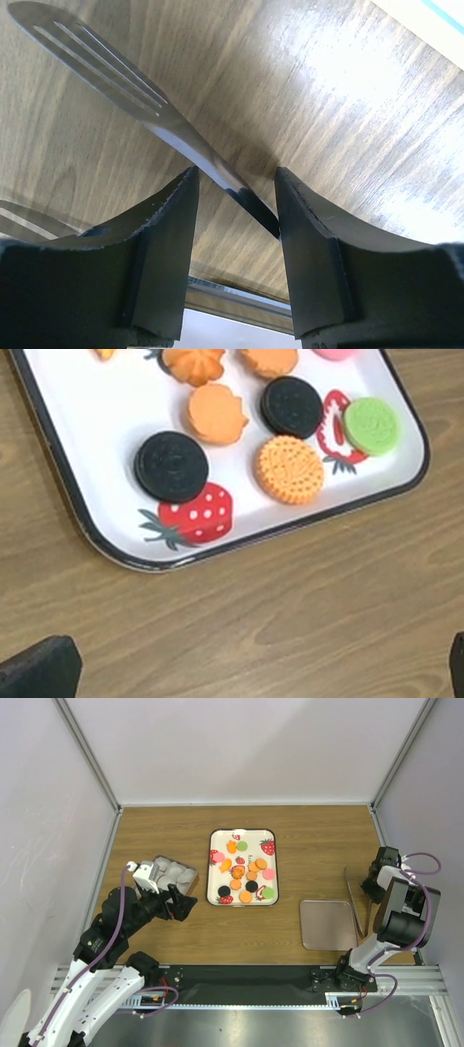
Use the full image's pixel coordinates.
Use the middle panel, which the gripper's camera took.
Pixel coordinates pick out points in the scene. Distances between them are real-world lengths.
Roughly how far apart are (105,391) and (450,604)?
0.919 ft

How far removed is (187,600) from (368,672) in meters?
0.130

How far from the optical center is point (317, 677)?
40.9cm

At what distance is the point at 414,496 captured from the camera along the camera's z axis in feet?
1.603

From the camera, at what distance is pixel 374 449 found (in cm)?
47.6

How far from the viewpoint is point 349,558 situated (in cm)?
45.0

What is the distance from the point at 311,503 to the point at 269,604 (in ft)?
0.252

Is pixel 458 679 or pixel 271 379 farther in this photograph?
pixel 271 379

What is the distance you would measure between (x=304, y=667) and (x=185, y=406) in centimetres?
18.7

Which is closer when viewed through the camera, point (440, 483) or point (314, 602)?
point (314, 602)

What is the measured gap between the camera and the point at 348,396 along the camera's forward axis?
49.6 centimetres

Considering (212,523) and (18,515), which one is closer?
(18,515)

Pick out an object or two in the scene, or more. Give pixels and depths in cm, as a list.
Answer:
- tray [97, 401]: 42.3 cm

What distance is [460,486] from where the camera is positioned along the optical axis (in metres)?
0.508

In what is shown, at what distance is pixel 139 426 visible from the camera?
427mm

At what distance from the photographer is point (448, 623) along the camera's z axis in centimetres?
45.7

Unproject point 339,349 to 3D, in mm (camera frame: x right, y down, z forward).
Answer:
(82, -131, 500)

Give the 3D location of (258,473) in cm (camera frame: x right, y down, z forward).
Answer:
(1.7, -3.2, 43.4)
